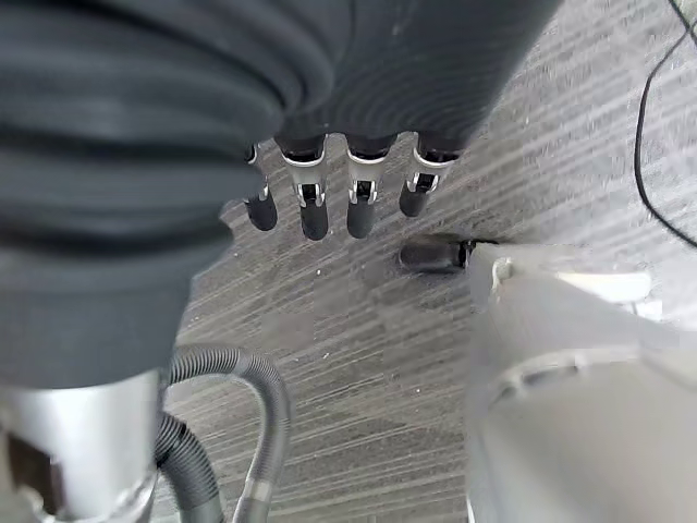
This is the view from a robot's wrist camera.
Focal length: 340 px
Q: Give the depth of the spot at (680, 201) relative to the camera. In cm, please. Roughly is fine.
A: 49 centimeters
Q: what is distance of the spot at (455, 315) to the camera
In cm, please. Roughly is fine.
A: 61 centimeters
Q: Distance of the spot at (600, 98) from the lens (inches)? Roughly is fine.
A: 20 inches
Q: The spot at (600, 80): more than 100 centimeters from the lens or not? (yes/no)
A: No
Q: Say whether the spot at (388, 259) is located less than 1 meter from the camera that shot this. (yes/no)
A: Yes
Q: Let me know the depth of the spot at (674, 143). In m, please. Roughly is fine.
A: 0.48 meters
